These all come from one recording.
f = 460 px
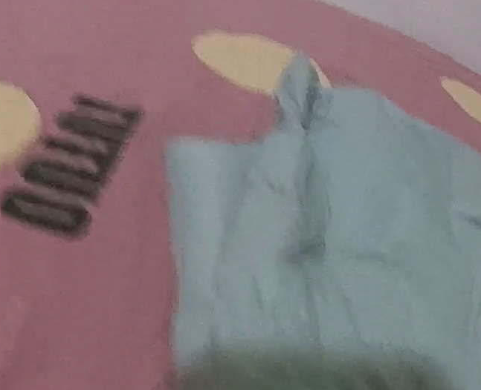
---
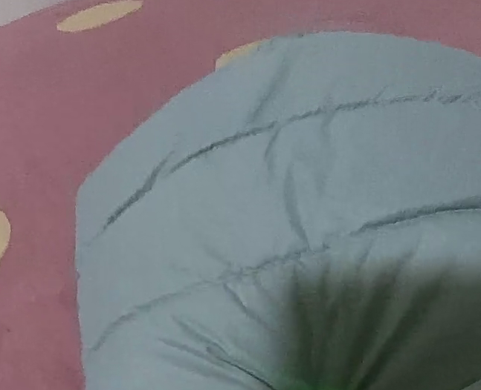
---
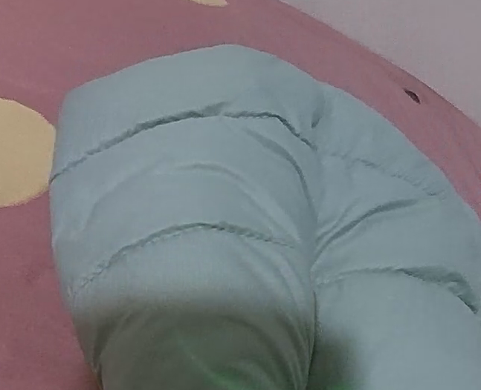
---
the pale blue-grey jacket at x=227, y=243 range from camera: 4.3 in
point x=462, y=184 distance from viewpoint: 21.2 in
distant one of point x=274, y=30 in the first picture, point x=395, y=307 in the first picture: Point x=274, y=30 in the first picture
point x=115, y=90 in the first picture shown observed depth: 10.3 in
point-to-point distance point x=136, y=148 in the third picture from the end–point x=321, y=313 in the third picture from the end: 5.0 in
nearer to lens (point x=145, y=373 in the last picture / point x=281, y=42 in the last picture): Point x=145, y=373 in the last picture
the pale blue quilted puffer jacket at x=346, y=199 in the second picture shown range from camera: 4.9 in
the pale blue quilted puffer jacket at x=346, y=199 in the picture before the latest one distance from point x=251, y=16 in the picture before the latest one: 14.6 in
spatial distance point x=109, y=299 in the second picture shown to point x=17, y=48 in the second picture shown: 18.8 in
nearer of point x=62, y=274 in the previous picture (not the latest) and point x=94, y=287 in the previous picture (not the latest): Point x=94, y=287 in the previous picture (not the latest)
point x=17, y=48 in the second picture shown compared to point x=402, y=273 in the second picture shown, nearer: Point x=402, y=273 in the second picture shown
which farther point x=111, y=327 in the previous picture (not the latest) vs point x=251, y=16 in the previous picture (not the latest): Point x=251, y=16 in the previous picture (not the latest)
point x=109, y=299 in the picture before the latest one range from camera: 5.3 in
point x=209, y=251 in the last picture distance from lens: 4.2 in
